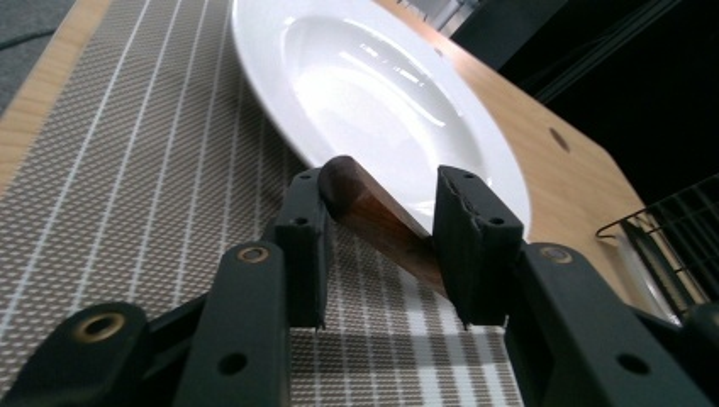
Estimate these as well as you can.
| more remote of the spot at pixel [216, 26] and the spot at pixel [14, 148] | The spot at pixel [216, 26] |
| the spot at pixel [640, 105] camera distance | 135.8 centimetres |
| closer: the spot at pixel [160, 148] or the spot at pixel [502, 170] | The spot at pixel [160, 148] |
